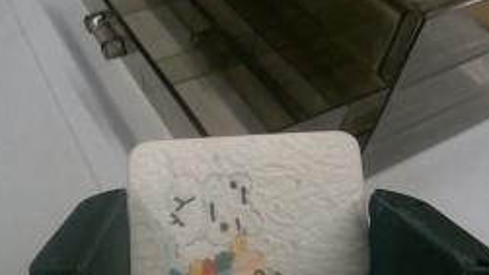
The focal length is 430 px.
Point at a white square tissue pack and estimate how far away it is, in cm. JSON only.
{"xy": [248, 213], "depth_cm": 8.7}
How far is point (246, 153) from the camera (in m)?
0.09
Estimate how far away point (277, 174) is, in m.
0.09
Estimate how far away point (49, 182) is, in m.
0.23
